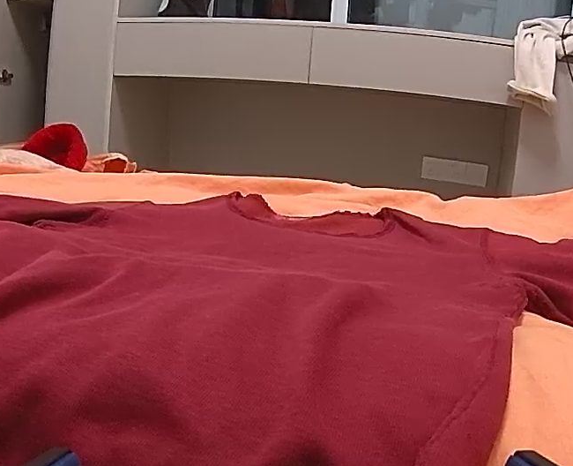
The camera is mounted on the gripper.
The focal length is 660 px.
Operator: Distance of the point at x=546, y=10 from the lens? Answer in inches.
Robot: Looks like 97 in.
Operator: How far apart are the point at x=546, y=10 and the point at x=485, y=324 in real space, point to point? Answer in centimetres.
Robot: About 257 cm.
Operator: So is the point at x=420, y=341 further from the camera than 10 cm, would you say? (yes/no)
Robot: Yes.
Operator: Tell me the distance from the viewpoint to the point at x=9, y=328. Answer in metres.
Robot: 0.28 m, roughly.
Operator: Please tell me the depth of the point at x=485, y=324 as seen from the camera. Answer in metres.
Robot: It's about 0.31 m away.
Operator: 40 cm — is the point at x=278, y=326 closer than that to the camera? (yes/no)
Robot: Yes.
